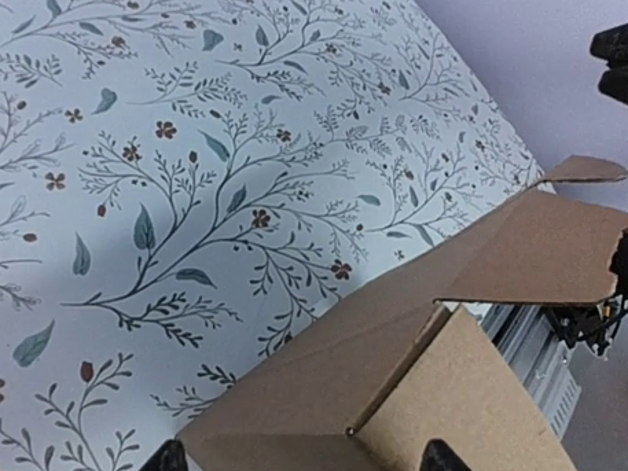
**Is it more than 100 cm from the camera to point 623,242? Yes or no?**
No.

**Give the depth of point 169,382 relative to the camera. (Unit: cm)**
Roughly 25.3 cm.

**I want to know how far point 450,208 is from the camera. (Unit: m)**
Roughly 0.477 m.

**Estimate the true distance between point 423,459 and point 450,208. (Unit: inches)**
Roughly 16.2 in.

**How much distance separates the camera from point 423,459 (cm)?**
Roughly 9.2 cm.

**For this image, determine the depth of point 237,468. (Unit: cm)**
Roughly 18.1 cm.

